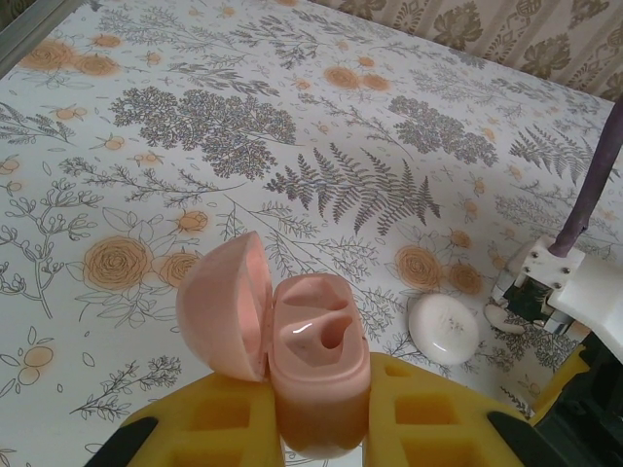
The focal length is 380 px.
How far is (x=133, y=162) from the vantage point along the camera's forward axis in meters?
0.29

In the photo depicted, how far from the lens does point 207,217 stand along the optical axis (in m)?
0.28

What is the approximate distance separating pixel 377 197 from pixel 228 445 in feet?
0.95

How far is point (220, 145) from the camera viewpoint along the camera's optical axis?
31.9 cm

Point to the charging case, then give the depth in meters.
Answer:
(316, 354), 0.076 meters

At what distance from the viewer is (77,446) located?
185mm

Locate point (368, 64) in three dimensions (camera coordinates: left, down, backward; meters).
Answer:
(-0.064, -0.202, -0.451)

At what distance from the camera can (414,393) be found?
69mm

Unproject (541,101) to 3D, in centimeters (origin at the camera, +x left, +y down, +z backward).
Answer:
(-30.9, -18.1, -51.2)

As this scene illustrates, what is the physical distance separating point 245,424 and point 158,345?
6.78 inches

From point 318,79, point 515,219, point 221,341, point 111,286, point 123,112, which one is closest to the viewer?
point 221,341

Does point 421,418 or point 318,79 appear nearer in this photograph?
point 421,418

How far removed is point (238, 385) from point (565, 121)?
1.899 ft

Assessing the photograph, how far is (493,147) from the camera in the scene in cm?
42.0

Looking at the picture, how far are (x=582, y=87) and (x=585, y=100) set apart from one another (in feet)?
0.13

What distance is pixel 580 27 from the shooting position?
0.51 metres

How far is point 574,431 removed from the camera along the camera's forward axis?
7.18 inches

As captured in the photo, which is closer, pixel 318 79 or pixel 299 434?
pixel 299 434
